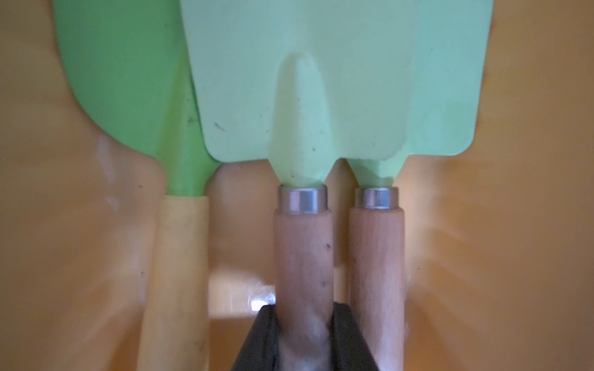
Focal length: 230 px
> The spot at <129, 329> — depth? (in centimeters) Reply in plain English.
The camera is 9.9cm from the spot at <129, 329>.
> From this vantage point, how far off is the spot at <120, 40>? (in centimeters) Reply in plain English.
Its depth is about 7.5cm.
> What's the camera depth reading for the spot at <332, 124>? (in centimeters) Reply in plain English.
About 7.7cm from the camera.
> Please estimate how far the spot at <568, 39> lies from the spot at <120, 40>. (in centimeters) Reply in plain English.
Roughly 13.3cm in a straight line.
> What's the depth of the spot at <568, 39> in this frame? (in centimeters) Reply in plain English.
Roughly 6.1cm.
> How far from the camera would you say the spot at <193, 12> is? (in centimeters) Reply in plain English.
Roughly 7.0cm.
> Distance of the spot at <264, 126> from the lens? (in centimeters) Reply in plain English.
Around 7.8cm.
